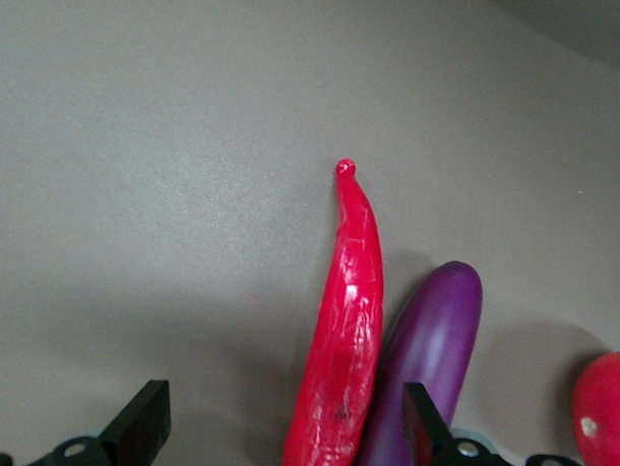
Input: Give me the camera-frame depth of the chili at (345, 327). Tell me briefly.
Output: That's 167mm.
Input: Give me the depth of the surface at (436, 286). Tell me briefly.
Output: That's 186mm.
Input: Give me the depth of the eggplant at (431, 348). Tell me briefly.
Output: That's 174mm.
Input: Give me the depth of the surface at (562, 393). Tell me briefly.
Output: That's 216mm.
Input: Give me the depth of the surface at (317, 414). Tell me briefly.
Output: That's 166mm.
